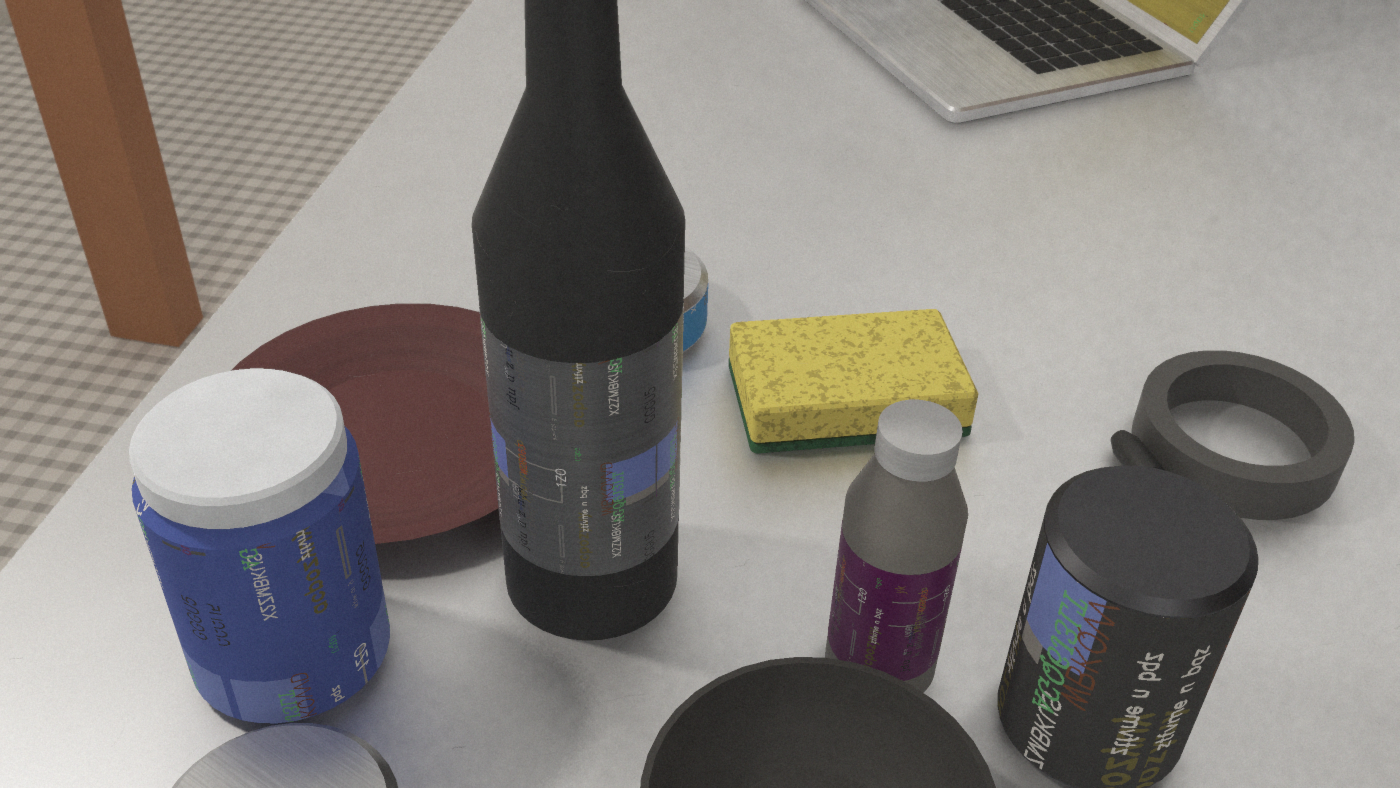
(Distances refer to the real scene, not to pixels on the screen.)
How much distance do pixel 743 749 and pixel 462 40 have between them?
66.0 centimetres

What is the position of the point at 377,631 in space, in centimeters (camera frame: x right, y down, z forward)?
(-12.9, 9.5, 54.6)

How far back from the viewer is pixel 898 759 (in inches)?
20.37

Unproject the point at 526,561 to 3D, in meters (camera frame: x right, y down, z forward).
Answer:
(-0.071, 0.069, 0.557)

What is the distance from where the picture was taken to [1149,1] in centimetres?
103.1

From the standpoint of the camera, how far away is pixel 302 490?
47.4 centimetres

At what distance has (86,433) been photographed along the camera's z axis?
191.2 cm

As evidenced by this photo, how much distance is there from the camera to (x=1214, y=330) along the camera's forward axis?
757 mm

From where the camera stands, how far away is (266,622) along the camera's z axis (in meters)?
0.50

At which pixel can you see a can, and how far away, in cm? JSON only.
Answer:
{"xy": [1123, 625], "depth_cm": 46.2}

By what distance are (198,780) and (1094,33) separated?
0.82 m

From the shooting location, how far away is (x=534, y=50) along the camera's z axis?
0.43 m

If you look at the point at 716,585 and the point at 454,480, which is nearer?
the point at 716,585

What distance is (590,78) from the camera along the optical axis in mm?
436

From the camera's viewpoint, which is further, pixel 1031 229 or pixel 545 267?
pixel 1031 229

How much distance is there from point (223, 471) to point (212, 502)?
1.4 centimetres

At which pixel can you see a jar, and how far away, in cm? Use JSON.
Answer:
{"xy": [262, 542], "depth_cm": 47.2}

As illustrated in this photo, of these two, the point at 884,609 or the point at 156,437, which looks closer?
the point at 156,437

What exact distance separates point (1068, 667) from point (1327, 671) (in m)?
0.16
